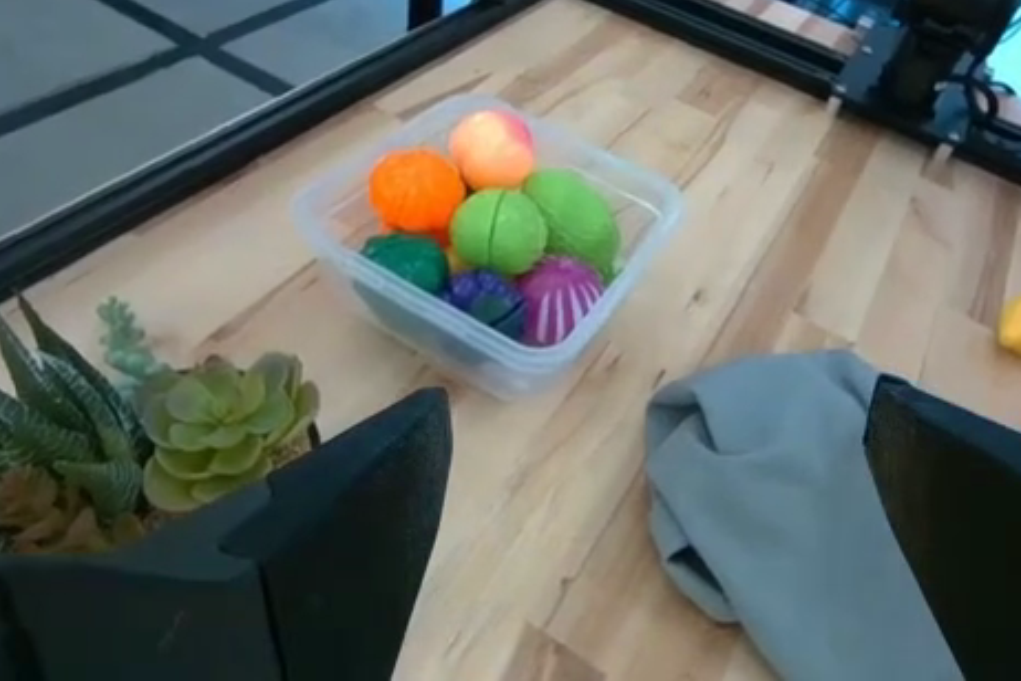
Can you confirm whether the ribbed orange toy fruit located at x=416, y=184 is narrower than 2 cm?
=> No.
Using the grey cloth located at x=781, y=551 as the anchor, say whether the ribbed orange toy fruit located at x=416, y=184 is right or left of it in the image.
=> Left.
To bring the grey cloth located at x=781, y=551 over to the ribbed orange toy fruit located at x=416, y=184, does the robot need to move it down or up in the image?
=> Up.
